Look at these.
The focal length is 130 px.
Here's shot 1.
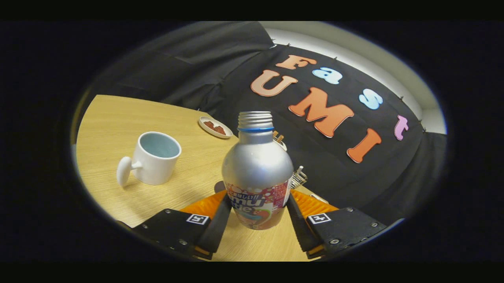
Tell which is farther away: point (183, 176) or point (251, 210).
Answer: It would be point (183, 176).
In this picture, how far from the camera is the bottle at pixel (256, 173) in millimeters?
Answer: Its depth is about 91 mm.
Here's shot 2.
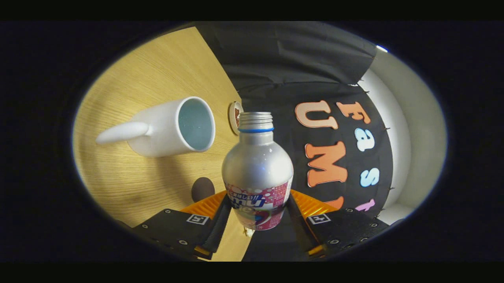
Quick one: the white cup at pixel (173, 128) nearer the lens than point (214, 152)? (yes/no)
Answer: Yes
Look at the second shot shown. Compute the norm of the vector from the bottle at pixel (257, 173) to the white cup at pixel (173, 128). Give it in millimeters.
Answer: My estimate is 87 mm.
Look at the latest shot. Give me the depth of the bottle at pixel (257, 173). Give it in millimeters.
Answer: Depth: 92 mm.
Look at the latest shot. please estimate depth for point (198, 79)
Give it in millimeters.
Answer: Depth: 286 mm.
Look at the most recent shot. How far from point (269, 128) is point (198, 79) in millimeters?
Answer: Looks like 320 mm.
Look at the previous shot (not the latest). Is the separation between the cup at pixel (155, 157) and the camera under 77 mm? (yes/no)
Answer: No
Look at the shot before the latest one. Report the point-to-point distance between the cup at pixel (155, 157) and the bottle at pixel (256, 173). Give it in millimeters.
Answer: Close to 141 mm.
